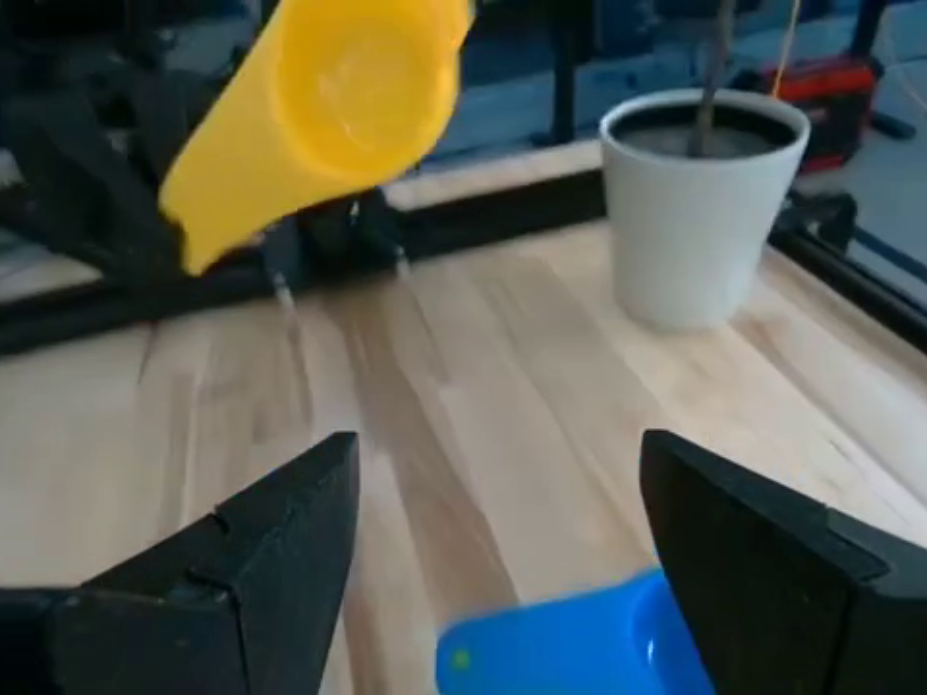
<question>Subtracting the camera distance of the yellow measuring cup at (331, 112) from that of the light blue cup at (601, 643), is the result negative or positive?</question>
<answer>positive</answer>
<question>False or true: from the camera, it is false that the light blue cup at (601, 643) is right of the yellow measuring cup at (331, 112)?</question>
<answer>false</answer>
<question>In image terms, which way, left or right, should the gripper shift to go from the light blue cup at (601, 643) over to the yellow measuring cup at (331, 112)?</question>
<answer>left</answer>
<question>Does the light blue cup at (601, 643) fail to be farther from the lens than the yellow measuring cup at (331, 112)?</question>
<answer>no</answer>
